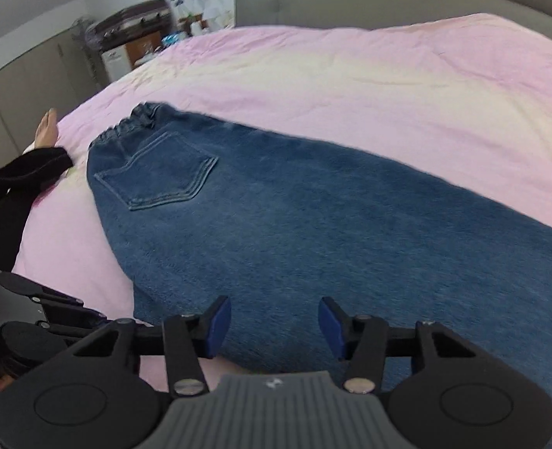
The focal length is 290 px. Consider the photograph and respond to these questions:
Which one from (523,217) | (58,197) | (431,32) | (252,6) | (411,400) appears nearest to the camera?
(411,400)

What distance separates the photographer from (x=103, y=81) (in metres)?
2.247

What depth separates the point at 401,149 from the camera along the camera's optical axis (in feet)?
1.113

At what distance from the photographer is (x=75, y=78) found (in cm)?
209.8

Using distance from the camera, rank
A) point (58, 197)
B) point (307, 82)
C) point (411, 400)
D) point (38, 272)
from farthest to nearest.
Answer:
point (307, 82), point (58, 197), point (38, 272), point (411, 400)

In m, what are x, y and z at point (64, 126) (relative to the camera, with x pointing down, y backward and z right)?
(-0.287, -0.641, -0.607)

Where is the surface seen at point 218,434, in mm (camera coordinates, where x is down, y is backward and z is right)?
(37, -41, -10)

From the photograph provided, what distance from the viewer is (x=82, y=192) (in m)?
0.396

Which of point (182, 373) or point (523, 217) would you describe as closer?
point (182, 373)

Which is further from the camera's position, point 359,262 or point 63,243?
point 63,243

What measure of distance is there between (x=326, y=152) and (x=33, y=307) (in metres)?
0.323

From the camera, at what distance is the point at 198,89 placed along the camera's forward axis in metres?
0.604

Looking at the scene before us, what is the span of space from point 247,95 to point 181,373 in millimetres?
546

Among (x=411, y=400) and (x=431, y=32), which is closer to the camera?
(x=411, y=400)

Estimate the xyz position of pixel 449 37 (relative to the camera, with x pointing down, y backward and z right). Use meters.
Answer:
(-0.530, -0.582, 0.487)

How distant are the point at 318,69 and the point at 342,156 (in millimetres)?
370

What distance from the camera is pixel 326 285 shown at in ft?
0.675

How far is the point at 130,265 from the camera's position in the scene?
9.98 inches

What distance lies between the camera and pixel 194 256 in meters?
0.244

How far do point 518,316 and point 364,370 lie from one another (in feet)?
0.600

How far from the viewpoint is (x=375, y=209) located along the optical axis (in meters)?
0.251

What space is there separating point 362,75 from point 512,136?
1.025 feet

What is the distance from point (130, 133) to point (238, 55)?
48.5cm
